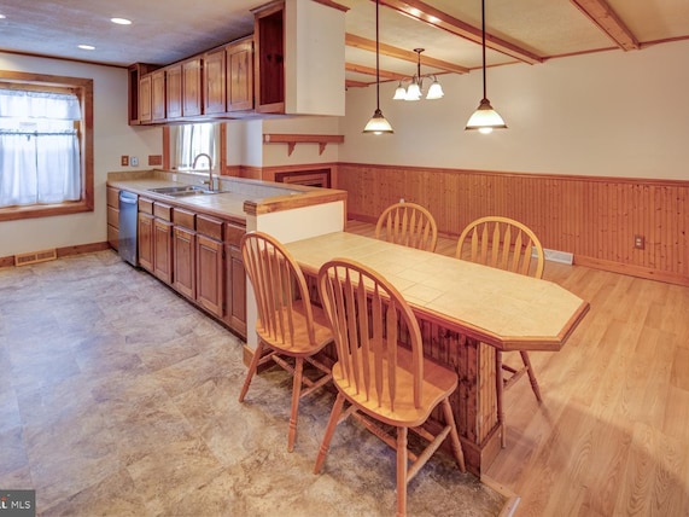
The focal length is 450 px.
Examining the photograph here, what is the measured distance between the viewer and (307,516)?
5.40 ft

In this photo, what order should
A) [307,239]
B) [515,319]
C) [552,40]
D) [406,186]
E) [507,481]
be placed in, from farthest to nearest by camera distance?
[406,186] → [552,40] → [307,239] → [507,481] → [515,319]

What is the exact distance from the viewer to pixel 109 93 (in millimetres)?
5180

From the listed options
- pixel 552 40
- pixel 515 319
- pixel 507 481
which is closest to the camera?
pixel 515 319

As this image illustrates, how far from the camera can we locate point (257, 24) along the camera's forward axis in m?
3.09

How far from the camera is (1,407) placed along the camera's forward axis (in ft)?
7.40

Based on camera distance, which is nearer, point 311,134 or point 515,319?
point 515,319

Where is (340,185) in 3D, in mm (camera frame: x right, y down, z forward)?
(-69, -1312, 7996)

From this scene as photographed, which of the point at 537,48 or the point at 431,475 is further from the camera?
the point at 537,48

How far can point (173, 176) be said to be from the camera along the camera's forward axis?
17.3ft

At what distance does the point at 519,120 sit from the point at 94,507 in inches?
221

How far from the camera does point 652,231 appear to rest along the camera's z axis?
4.65m

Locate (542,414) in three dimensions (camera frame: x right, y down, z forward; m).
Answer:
(1.01, 0.80, 2.30)

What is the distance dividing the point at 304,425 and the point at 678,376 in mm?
2256

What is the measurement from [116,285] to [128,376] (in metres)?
1.87

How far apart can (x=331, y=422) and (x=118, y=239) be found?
13.8 feet

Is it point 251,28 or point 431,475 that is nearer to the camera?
point 431,475

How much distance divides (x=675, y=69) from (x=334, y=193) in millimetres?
3782

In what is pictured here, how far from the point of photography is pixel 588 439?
6.93ft

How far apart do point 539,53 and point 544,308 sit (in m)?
4.30

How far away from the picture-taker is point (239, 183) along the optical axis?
13.9 ft

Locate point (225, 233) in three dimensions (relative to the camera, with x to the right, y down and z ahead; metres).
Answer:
(-0.83, -0.17, 3.08)

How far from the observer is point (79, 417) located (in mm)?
2201
